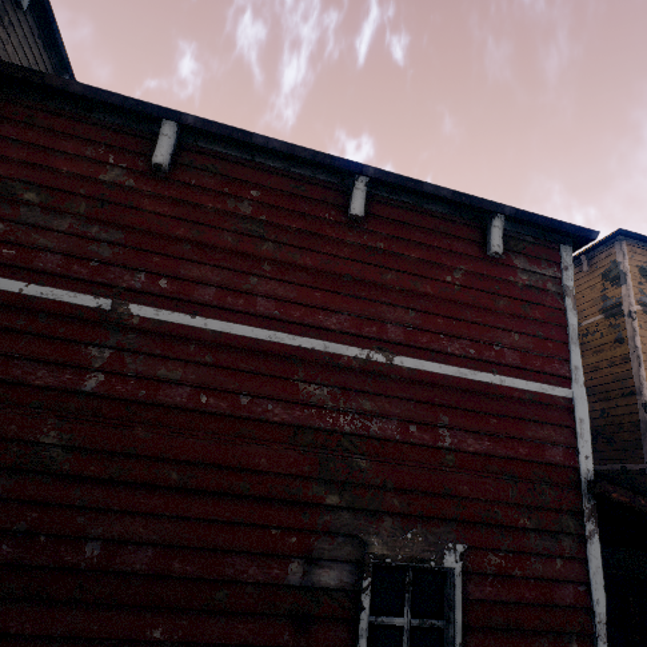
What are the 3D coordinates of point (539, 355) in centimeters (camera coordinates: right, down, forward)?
(249, 37, 490)

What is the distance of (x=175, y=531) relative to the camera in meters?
3.46

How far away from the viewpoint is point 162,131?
445cm

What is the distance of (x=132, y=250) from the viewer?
413cm

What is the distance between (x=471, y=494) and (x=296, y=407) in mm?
1919

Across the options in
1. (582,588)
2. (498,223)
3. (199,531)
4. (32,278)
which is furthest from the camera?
(498,223)

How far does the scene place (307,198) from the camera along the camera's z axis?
15.8 ft

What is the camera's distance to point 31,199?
13.2 ft

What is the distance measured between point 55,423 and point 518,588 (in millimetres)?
4378

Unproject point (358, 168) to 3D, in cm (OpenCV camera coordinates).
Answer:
(39, -175, 481)

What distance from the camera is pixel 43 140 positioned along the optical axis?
4250 millimetres

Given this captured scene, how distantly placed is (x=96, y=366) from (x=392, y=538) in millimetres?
3022

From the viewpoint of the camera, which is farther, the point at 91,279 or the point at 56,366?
the point at 91,279

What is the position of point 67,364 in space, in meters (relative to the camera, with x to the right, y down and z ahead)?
(-2.18, 0.35, 3.65)

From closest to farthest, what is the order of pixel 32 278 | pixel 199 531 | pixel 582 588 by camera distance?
pixel 199 531
pixel 32 278
pixel 582 588

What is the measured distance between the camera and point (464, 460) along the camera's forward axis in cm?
427

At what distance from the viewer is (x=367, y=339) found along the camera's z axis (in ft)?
14.5

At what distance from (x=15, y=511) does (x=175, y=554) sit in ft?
4.05

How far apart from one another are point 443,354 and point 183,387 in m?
2.67

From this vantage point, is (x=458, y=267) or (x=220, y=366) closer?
(x=220, y=366)

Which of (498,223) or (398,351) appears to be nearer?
(398,351)

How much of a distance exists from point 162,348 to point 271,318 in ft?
3.45

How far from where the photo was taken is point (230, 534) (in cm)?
355
